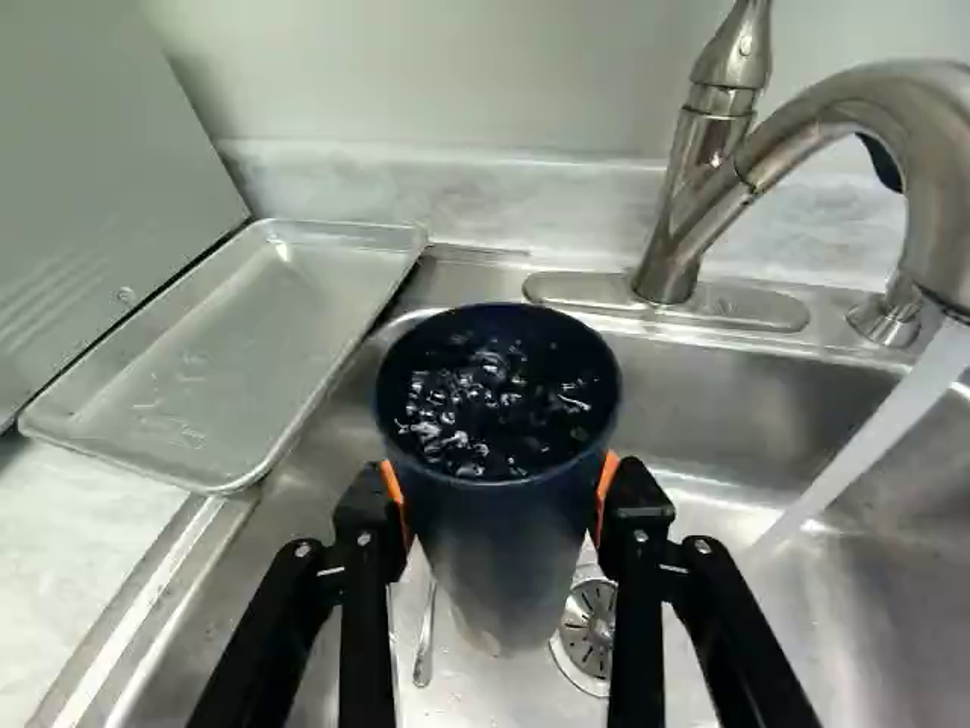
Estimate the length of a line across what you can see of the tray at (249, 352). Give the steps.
True size ≈ 33.7 cm
Opposite edges: (114, 463), (404, 227)
Size in the image = √((404 - 114)² + (463 - 227)²) = 374 px
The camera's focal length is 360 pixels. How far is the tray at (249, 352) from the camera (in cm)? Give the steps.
Depth = focal length · true size / size in the image = 360 · 33.7 / 374 = 32.4 cm
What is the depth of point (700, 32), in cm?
28.8
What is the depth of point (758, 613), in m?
0.10
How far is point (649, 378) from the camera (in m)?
0.36
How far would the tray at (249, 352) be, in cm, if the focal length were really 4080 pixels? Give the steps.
Depth = focal length · true size / size in the image = 4080 · 33.7 / 374 = 367.6 cm
